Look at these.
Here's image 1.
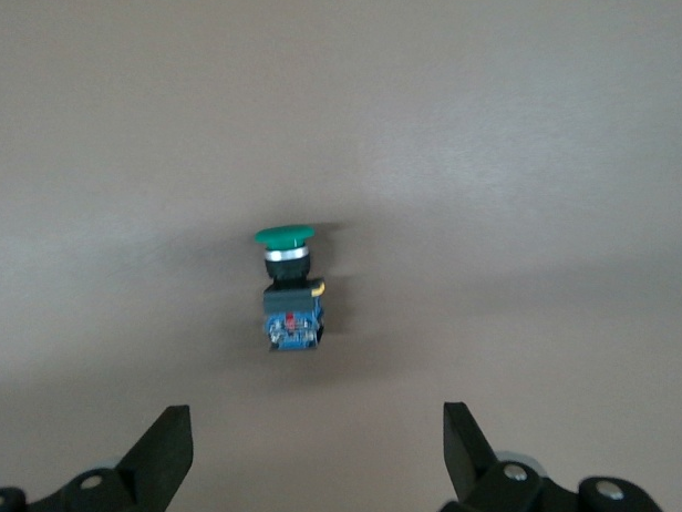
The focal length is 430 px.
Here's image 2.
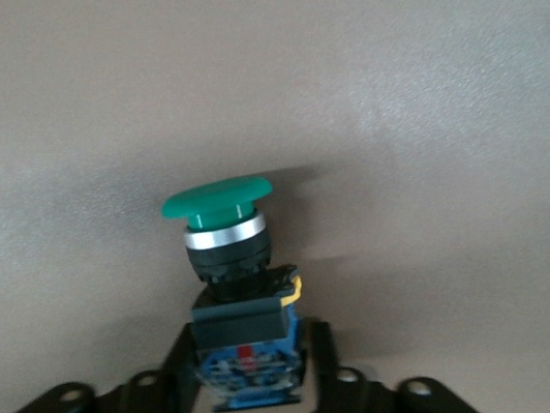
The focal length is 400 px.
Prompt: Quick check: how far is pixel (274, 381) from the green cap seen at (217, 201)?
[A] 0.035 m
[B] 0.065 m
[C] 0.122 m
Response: B

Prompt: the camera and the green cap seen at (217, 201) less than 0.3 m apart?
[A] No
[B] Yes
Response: B

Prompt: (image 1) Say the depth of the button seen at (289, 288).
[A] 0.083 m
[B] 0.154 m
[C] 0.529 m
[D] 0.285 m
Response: D

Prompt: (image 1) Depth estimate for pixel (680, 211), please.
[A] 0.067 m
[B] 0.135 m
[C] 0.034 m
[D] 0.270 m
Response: D

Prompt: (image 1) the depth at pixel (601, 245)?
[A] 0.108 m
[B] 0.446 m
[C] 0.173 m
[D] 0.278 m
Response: D

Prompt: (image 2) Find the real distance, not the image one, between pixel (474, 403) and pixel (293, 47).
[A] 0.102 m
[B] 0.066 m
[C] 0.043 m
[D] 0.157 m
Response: D

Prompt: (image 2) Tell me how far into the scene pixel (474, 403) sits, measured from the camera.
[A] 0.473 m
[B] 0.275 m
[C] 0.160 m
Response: C

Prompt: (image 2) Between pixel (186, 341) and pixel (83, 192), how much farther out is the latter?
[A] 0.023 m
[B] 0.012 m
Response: A

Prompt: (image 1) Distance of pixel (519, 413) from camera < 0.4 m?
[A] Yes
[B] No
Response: A

